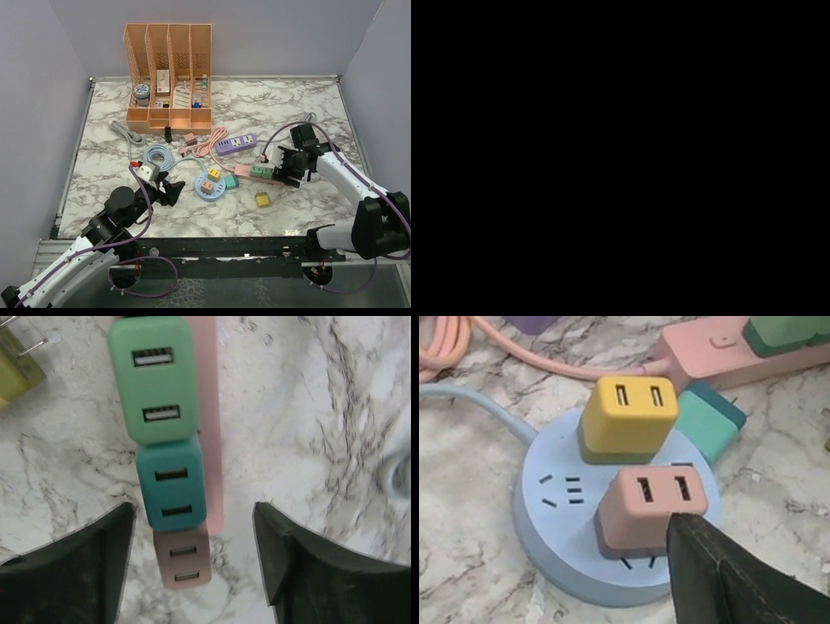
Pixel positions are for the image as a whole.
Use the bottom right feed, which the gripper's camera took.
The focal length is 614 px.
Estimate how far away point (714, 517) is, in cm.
32.5
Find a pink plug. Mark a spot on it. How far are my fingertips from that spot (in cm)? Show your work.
Where the fingertips would meet: at (540, 527), depth ≈ 14.9 cm
Pink plug: at (654, 507), depth ≈ 26.5 cm
Forward = object depth − fingertip depth = 26.5 − 14.9 = 11.6 cm
Right of the fingertips ≈ 4.4 cm
Down from the fingertips ≈ 0.6 cm
Straight-line distance = √(forward² + right² + down²) = √(11.6² + 4.4² + 0.6²) = 12.4 cm
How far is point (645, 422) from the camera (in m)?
0.297
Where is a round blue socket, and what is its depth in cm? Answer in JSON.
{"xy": [566, 563], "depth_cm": 29.3}
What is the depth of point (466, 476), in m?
0.338
